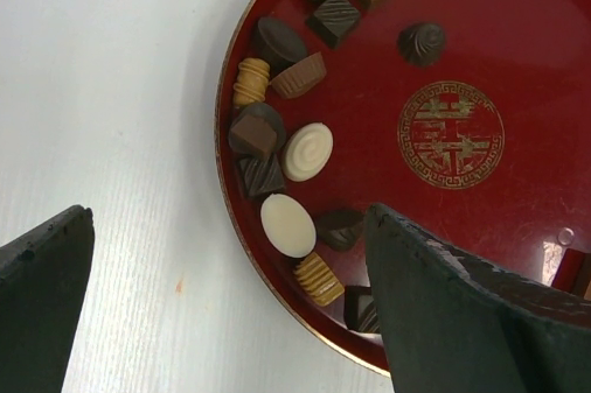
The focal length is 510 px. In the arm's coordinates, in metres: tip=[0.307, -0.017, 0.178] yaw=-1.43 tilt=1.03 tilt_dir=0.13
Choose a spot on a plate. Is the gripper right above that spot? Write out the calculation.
Plate: pixel (537, 10)
Going straight down, the gripper lands at: (226, 220)
Gap right in the image: about 0.209 m
Gap up in the image: about 0.137 m
Image right, in the arm's axes = (cos(yaw), sin(yaw)) = (cos(-1.43), sin(-1.43)) = (0.140, -0.990)
Image up, in the arm's axes = (-sin(yaw), cos(yaw)) = (0.990, 0.140)
Move = gap right * image right + gap up * image up = 0.209 * (0.140, -0.990) + 0.137 * (0.990, 0.140) = (0.165, -0.188) m
Target = tip + move = (0.307, -0.017) + (0.165, -0.188) = (0.472, -0.205) m
Length of the move = sqrt(0.165^2 + (-0.188)^2) = 0.250 m
Lined up (within 0.02 m)? 0.250 >= 0.02, so no
